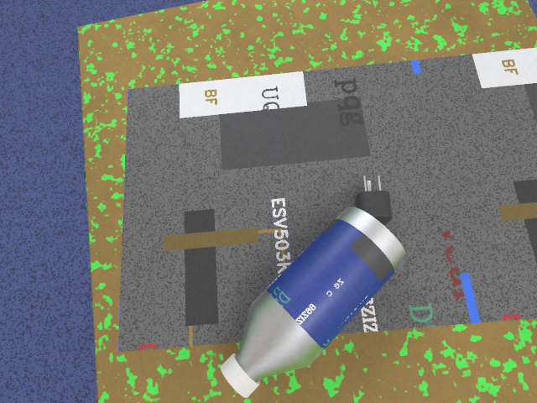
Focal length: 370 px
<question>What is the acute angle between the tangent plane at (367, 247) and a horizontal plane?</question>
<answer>3°</answer>
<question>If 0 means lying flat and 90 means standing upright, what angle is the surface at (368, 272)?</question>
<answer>29°</answer>
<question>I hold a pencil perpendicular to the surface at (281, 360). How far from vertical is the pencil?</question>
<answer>43°</answer>
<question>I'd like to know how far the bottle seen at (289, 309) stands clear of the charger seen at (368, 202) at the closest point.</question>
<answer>0.4 cm</answer>
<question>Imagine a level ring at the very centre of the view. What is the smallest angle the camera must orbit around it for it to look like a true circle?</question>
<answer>17°</answer>
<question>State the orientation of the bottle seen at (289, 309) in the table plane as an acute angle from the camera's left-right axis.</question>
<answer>44°</answer>
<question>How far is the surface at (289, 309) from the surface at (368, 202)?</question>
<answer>11.7 cm</answer>
